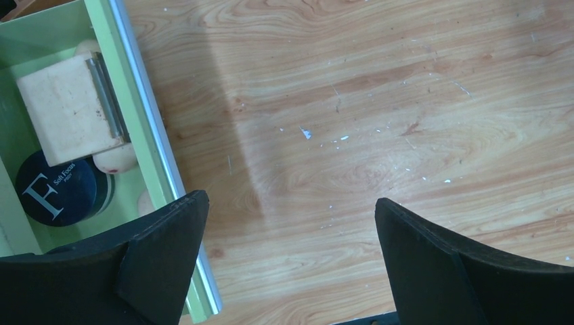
> left shift needed to align gripper with the green drawer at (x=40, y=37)? Yes or no?
Yes
> Operator check: the dark round compact left or right of TCP?
Left
> Is the green drawer beyond where the jaws end up after a 7 centimetres advance along their pointing direction? Yes or no?
Yes
> Forward distance along the gripper's pointing direction, fingertips to the dark round compact?
Roughly 4.6 centimetres
